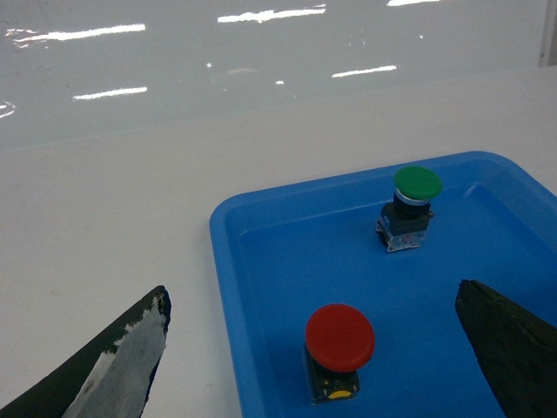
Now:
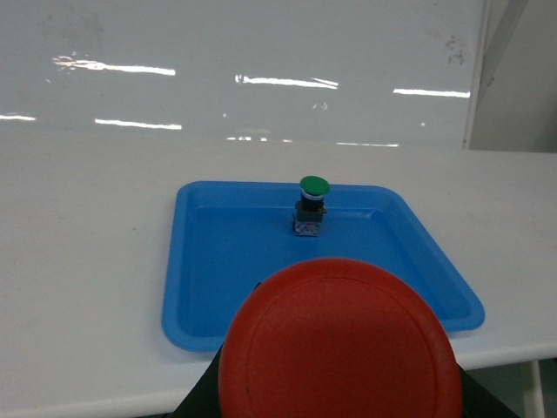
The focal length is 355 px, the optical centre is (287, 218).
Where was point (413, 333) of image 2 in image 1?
on the gripper
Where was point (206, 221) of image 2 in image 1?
[259, 254]
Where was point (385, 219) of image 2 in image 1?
[495, 198]
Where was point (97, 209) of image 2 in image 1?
[102, 263]
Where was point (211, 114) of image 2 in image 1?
[219, 81]
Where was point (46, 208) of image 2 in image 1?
[30, 277]
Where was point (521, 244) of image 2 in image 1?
out of view
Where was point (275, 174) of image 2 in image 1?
[325, 154]
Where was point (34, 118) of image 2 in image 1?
out of view
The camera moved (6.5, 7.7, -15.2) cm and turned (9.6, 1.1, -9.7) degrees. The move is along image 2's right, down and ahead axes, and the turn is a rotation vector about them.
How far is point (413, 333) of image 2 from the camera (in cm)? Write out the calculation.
Same point in image 1: it moves with the camera, so can't triangulate
Depth ≈ 6.3 cm
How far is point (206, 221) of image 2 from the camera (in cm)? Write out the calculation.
Same point in image 1: (259, 254)
Lens distortion: small
Without the rotation = (259, 254) rotated by (-9.6, -1.1, 9.7) degrees = (240, 309)
Disparity in y = 309 - 221 = 88 px
Pixels from centre = 309 - 218 = 91 px
Depth = (focal length · move down - pixels from centre · move ahead) / disparity = (355 · 7.7 - 91 · (-15.2)) / 88 = (2733.5 - (-1383.2)) / 88 = 4116.7 / 88 = 46.8 cm
